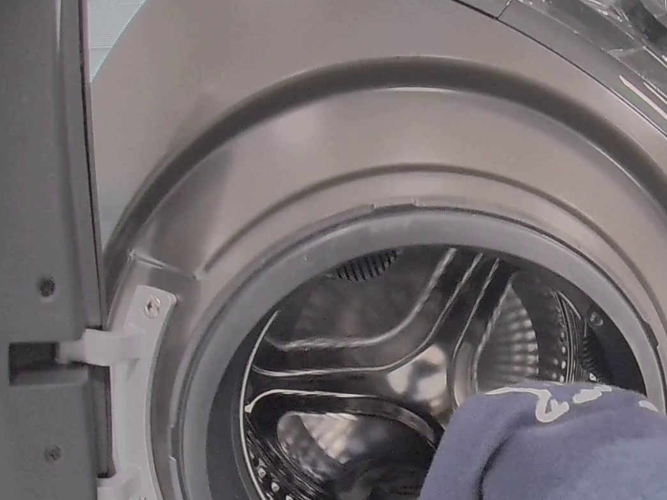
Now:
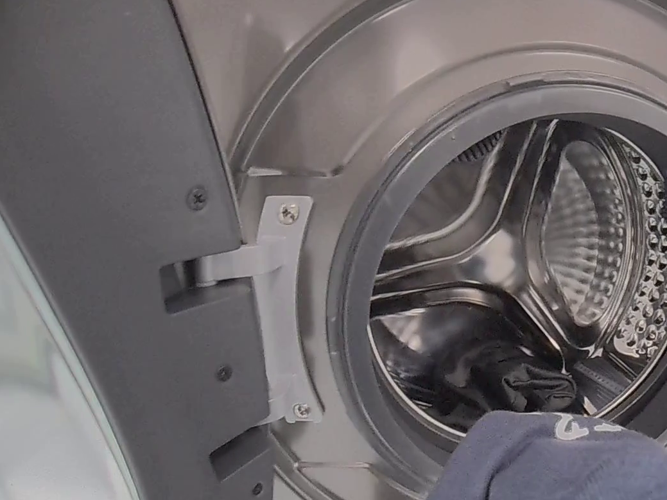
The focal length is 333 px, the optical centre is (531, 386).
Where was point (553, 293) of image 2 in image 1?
hidden
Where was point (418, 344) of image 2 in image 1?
[338, 450]
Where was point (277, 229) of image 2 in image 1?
[141, 321]
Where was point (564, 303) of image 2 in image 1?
hidden
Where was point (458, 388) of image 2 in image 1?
out of view
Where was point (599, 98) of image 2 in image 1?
[483, 229]
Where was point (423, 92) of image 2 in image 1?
[294, 206]
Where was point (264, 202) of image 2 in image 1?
[134, 292]
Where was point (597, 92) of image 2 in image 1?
[481, 222]
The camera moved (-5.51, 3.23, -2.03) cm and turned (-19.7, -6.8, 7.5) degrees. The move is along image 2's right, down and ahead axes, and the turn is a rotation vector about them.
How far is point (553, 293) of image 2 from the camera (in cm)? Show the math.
Match in image 1: hidden, so can't triangulate
Depth ≈ 49.9 cm
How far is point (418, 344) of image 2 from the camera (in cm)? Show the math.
Match in image 1: (338, 450)
Lens distortion: too large to triangulate
Depth ≈ 47.9 cm
